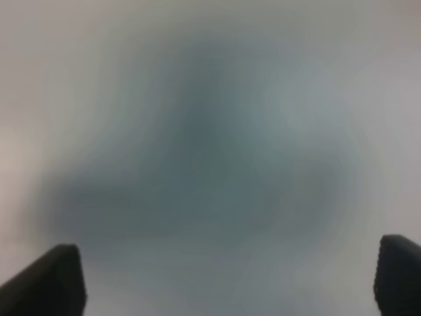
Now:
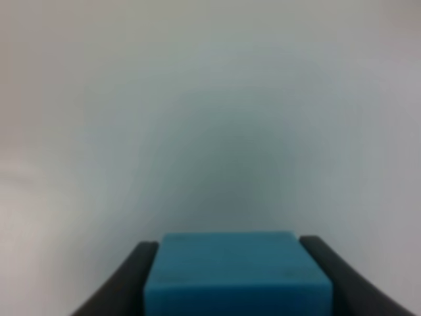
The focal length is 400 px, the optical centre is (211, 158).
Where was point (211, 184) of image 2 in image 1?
[270, 196]
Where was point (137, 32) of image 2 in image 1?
[136, 27]
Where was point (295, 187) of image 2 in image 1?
[367, 170]
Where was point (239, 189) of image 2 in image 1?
[303, 192]
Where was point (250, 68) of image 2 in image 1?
[291, 36]
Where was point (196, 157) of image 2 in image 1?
[245, 169]
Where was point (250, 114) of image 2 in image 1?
[300, 97]
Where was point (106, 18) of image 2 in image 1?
[91, 19]
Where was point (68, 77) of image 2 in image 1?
[65, 113]
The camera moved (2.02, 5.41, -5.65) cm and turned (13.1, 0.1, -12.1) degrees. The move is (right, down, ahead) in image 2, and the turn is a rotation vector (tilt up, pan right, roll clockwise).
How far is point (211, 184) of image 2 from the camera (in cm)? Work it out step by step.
Same point in image 1: (270, 196)
Lens distortion: small
With the camera's turn undone = (270, 196) rotated by (-13.1, -0.1, 12.1) degrees = (253, 304)
Disparity in y = 304 − 184 = 120 px
Pixels from centre = 304 − 158 = 146 px
Depth = (focal length × move down − pixels from centre × move ahead) / disparity = (400 × 5.41 − 146 × (-5.65)) / 120 = (2164 − (-824.9)) / 120 = 2988.9 / 120 = 24.9 cm
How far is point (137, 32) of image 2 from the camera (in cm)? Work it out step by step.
Same point in image 1: (136, 27)
Lens distortion: small
With the camera's turn undone = (136, 27) rotated by (-13.1, -0.1, 12.1) degrees = (157, 110)
Disparity in y = 110 − 32 = 78 px
Pixels from centre = 110 − 158 = -48 px
Depth = (focal length × move down − pixels from centre × move ahead) / disparity = (400 × 5.41 − (-48) × (-5.65)) / 78 = (2164 − 271.2) / 78 = 1892.8 / 78 = 24.3 cm
